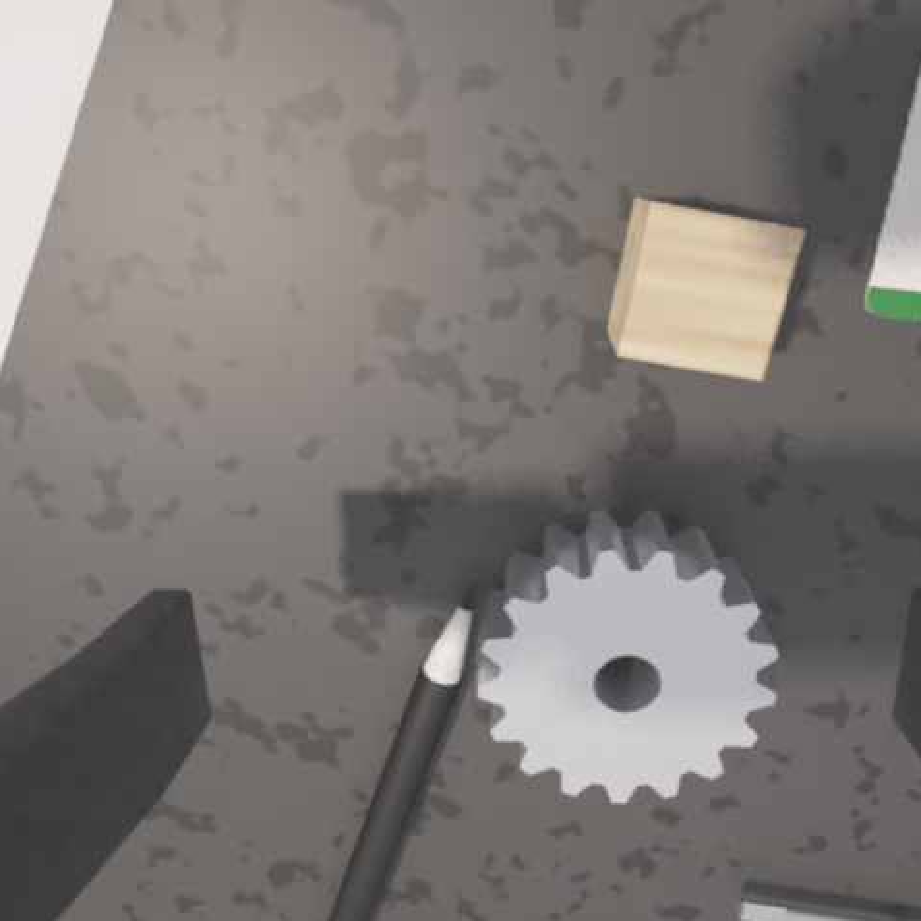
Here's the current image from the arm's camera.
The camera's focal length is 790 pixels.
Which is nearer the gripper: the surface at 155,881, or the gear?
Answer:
gear
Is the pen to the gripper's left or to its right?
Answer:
left
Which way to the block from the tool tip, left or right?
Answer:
right
